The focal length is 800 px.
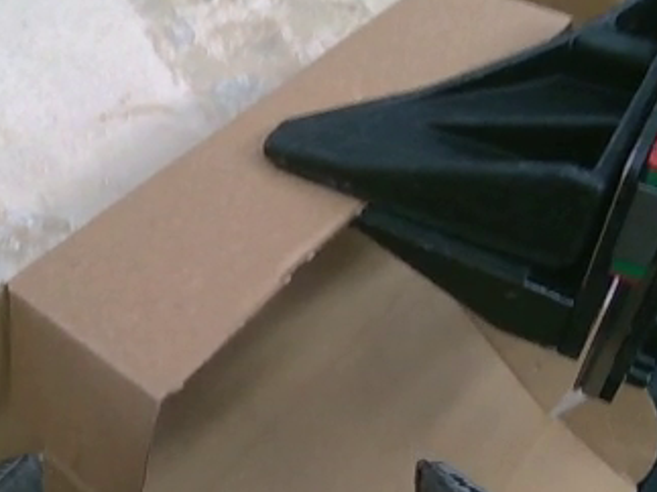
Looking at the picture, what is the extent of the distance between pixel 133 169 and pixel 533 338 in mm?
179

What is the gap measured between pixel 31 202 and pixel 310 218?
0.137m

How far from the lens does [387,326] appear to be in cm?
33.5

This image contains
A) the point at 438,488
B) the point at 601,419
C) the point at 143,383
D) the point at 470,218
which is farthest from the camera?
the point at 601,419

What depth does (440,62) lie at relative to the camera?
225mm

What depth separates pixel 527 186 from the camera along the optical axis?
164 mm

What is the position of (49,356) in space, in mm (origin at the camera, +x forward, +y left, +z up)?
(165, 60, -24)

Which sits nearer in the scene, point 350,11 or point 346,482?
point 346,482

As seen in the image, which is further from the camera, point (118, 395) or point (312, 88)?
point (312, 88)

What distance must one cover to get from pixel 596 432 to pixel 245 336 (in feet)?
0.576

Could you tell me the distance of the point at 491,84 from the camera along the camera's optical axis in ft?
0.667

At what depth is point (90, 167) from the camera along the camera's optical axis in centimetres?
29.7

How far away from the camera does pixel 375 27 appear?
0.237 m

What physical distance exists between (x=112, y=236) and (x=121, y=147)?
0.462 feet

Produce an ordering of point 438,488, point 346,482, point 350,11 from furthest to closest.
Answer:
point 350,11
point 346,482
point 438,488

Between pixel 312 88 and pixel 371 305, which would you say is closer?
pixel 312 88

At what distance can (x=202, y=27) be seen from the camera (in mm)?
361

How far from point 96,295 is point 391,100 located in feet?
0.286

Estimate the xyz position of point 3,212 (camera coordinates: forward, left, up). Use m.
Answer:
(0.269, 0.112, 0.012)

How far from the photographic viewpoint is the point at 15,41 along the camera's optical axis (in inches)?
11.92

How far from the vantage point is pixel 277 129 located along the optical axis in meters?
0.197

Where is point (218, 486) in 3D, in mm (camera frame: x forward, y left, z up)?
(265, 38, -83)
